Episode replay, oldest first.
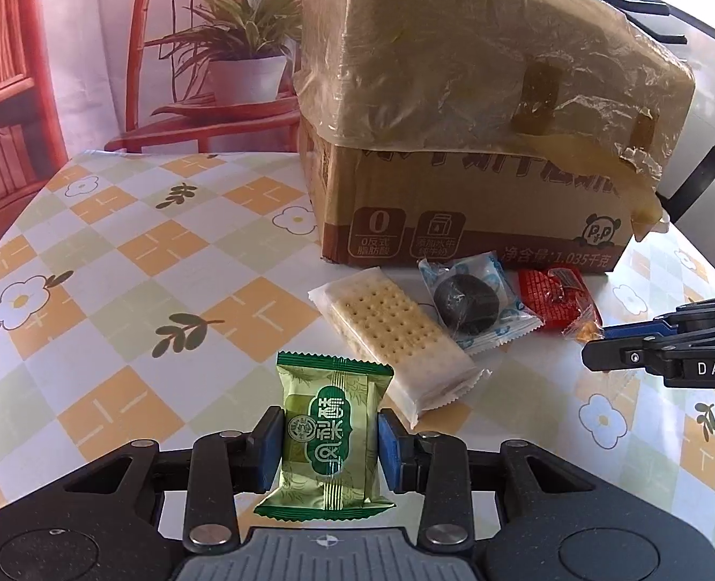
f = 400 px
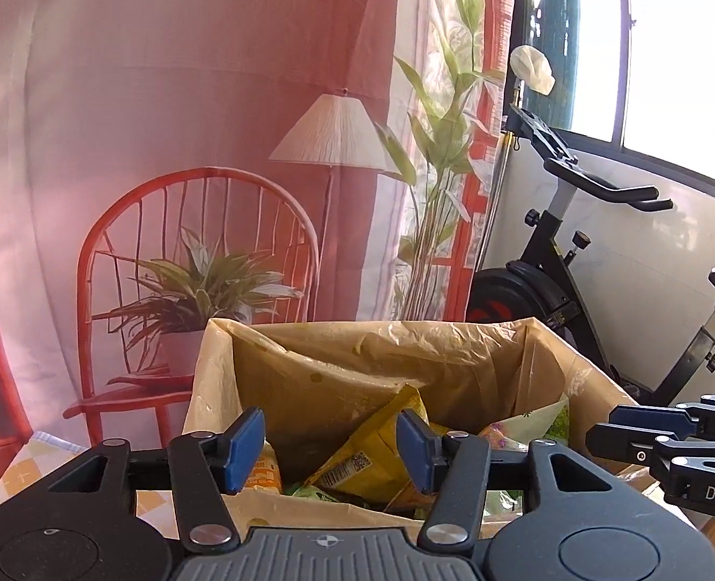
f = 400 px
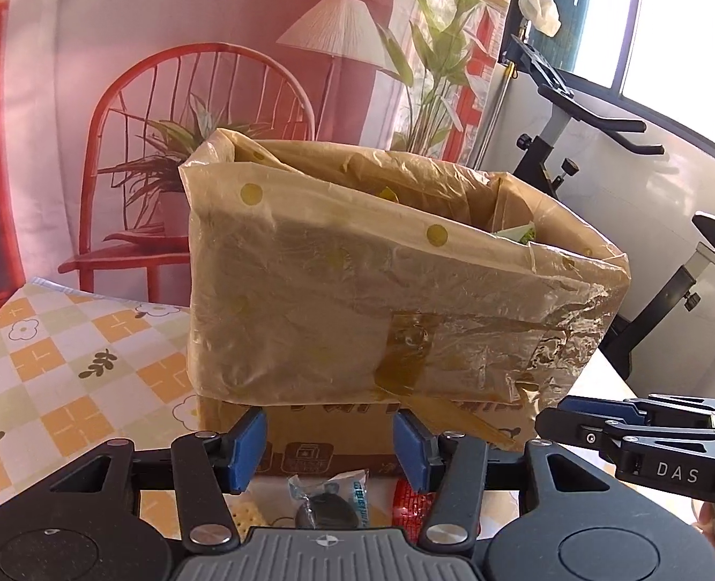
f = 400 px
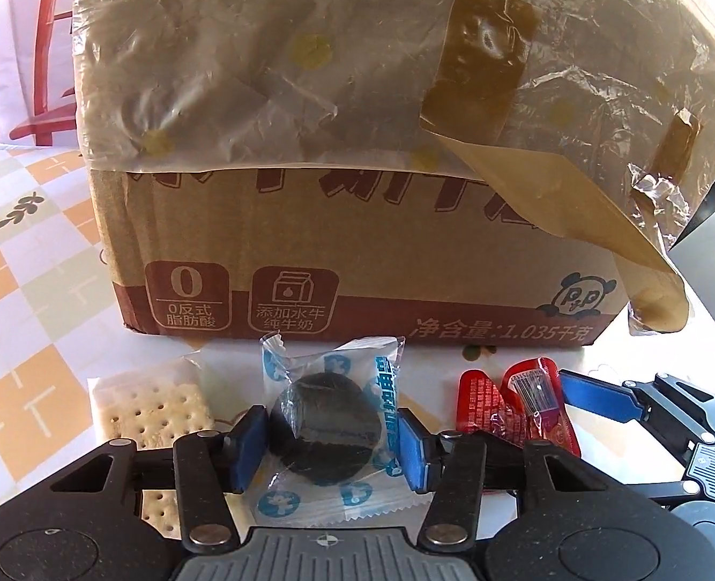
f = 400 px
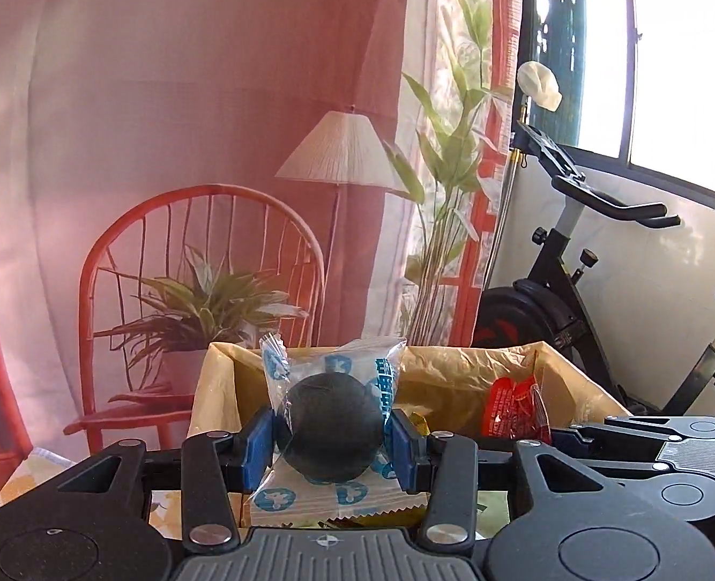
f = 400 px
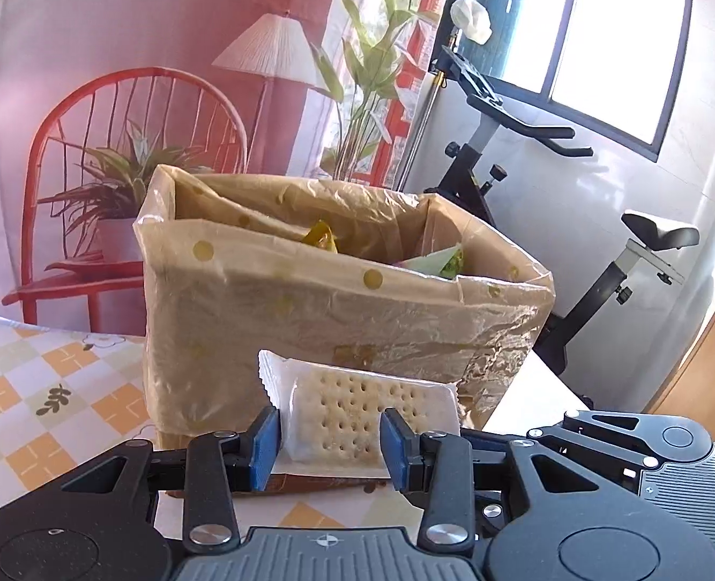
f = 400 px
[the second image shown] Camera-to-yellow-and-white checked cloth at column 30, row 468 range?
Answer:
0.329m.
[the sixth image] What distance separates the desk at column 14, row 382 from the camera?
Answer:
0.303m.
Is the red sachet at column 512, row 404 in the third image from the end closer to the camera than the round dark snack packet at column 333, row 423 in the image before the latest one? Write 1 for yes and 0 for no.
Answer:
0
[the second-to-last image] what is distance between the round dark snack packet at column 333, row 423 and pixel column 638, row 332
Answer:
1.343m.
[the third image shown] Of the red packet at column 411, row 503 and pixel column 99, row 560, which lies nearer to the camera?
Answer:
Pixel column 99, row 560.
